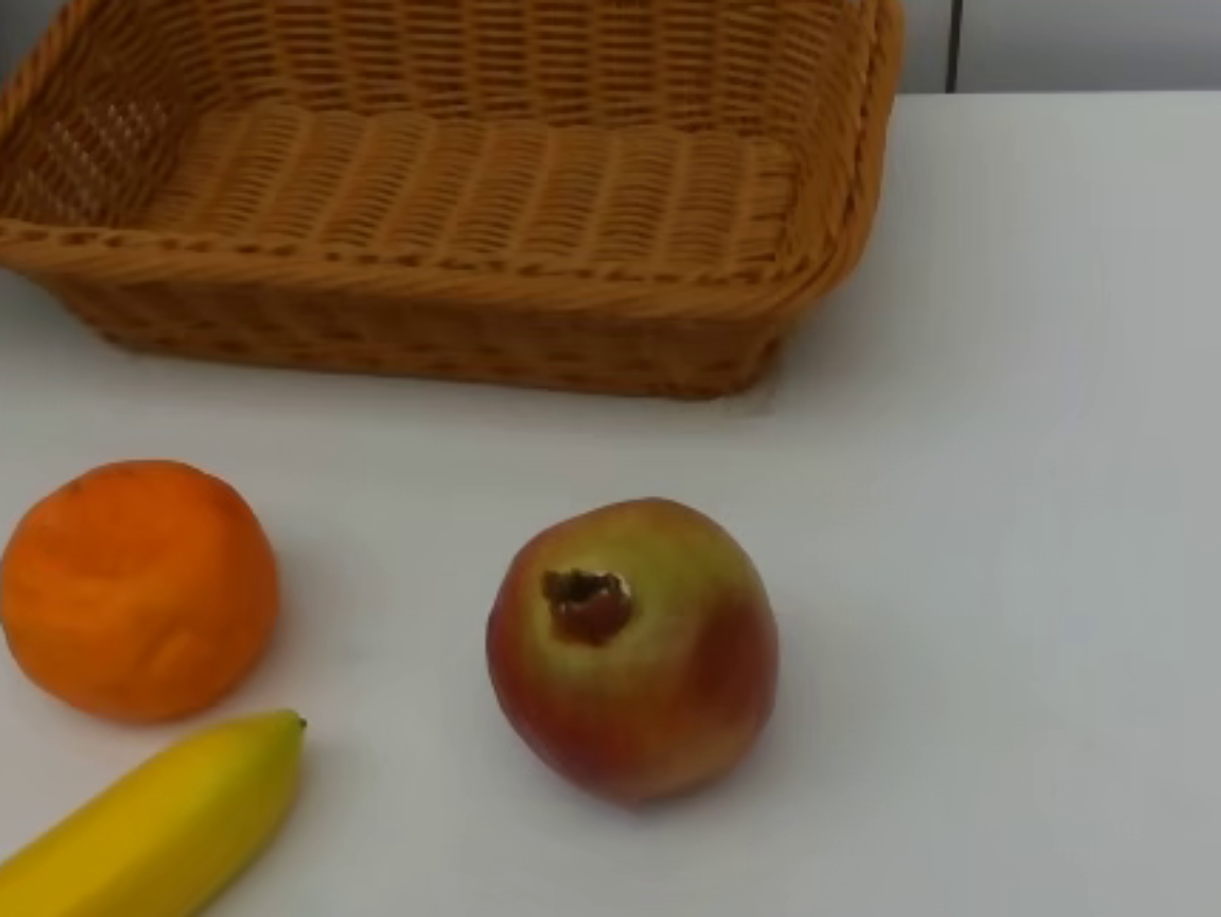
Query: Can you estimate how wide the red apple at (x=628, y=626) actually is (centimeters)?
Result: 7
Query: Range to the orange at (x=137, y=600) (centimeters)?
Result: 45
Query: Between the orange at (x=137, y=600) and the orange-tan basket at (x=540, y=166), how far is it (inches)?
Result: 11
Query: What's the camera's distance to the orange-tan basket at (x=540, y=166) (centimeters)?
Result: 65
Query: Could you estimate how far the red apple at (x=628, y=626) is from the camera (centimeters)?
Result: 40
